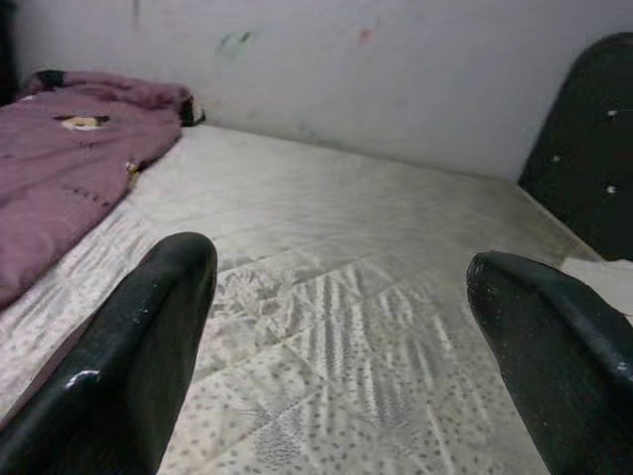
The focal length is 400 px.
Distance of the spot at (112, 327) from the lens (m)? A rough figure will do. about 0.06 metres
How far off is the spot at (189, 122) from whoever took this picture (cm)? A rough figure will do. about 130 centimetres
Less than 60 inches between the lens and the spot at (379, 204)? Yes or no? yes
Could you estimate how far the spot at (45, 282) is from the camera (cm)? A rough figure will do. about 60 centimetres
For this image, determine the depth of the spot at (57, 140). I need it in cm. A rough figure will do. about 97 centimetres
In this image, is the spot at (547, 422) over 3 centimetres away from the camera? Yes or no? yes
